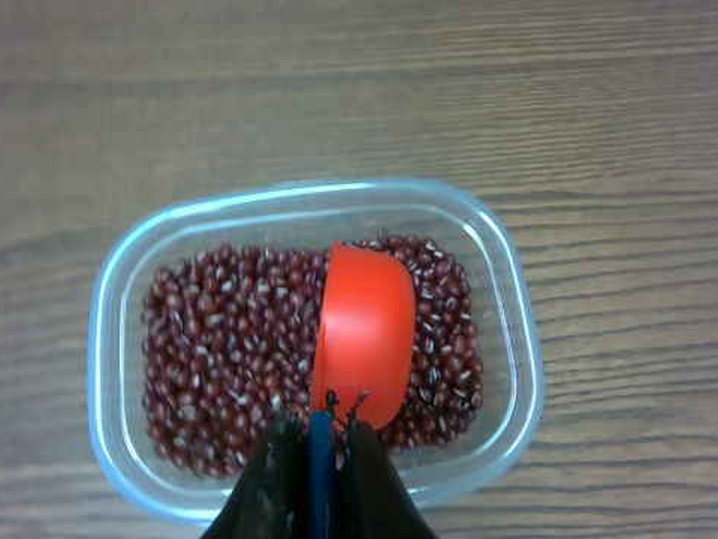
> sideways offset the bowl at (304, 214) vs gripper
Left 0.5 inches.
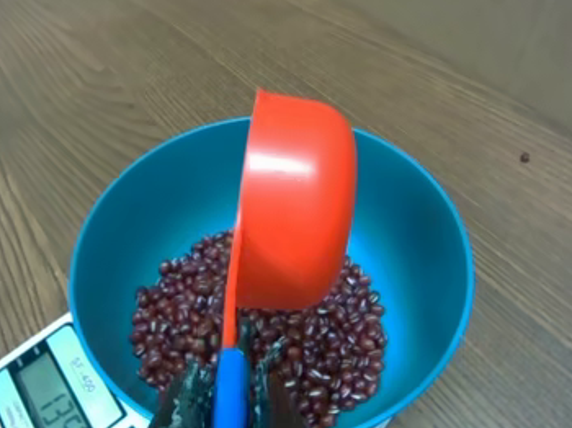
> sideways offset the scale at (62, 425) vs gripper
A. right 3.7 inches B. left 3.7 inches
B
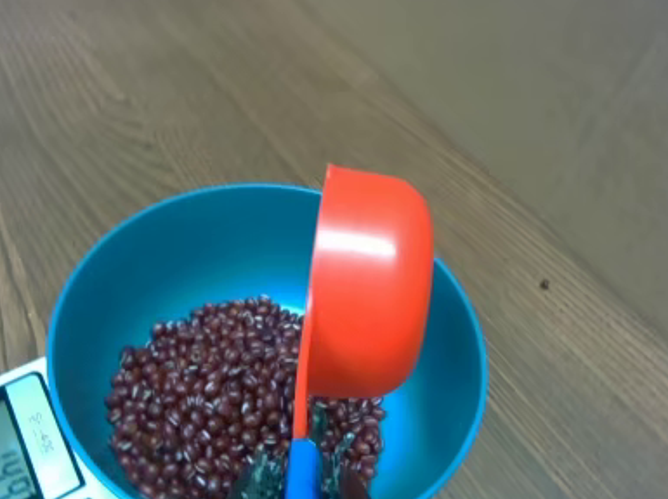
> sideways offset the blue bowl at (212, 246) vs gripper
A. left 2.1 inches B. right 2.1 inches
A
